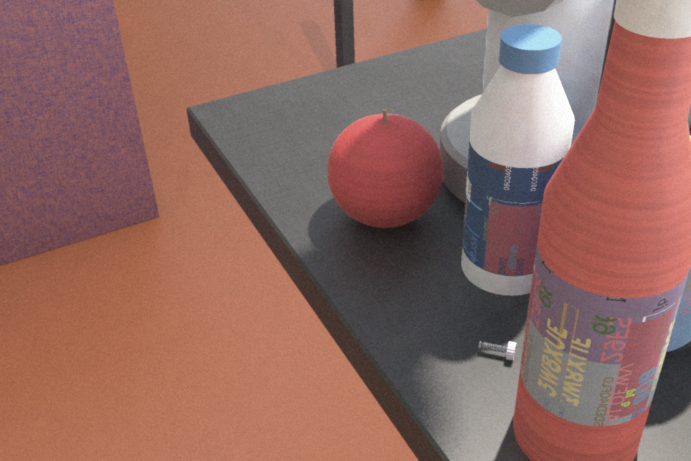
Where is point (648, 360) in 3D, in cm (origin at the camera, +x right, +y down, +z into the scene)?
(12.4, 5.3, 34.4)

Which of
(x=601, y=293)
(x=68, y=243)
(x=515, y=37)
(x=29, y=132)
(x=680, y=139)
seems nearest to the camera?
(x=680, y=139)

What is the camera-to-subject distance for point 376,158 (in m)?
0.50

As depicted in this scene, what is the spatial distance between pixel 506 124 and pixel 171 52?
231.1cm

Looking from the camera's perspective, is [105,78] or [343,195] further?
[105,78]

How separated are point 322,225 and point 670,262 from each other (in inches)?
10.82

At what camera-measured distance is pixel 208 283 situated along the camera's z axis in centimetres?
173.6

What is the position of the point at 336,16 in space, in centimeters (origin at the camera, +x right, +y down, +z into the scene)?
(-2.3, -55.4, 217.6)

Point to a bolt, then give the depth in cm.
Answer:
[498, 348], 44.9 cm

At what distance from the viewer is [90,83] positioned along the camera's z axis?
65.78 inches

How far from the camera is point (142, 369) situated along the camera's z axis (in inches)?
61.10

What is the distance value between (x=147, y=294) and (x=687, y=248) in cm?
150.7

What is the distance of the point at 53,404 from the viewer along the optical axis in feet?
4.89

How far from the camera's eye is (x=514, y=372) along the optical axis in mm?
443

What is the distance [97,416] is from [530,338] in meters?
1.25

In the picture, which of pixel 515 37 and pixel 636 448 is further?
pixel 515 37

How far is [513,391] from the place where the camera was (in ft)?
1.42

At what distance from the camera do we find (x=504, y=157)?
0.43 m
